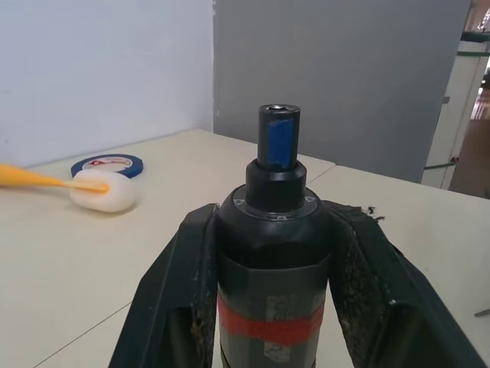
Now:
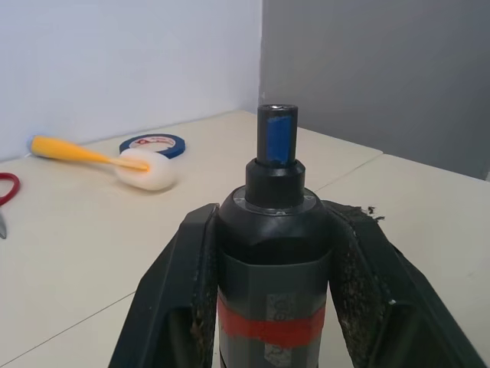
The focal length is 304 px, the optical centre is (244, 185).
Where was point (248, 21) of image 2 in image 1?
[200, 42]
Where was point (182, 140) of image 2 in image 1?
[140, 160]
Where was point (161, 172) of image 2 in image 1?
[122, 192]
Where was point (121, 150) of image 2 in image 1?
[74, 172]
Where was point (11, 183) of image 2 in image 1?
out of view
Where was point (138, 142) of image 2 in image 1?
[92, 163]
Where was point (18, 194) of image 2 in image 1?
out of view
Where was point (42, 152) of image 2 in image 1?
out of view
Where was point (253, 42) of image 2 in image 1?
[205, 62]
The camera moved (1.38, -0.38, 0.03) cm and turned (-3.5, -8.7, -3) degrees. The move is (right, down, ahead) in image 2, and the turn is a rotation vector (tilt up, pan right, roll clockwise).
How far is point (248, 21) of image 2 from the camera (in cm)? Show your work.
Match in image 1: (200, 42)
Lens distortion: small
With the camera's turn undone = (200, 42) rotated by (3.5, 8.7, 3) degrees = (254, 19)
Shift in x = 254 − 248 = 6 px, too small to triangulate
Depth ≈ 75.1 cm
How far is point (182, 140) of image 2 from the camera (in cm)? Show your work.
Match in image 1: (140, 160)
Lens distortion: small
With the camera's turn undone = (140, 160) rotated by (3.5, 8.7, 3) degrees = (191, 138)
Shift in x = 191 − 182 = 9 px, too small to triangulate
Depth ≈ 56.9 cm
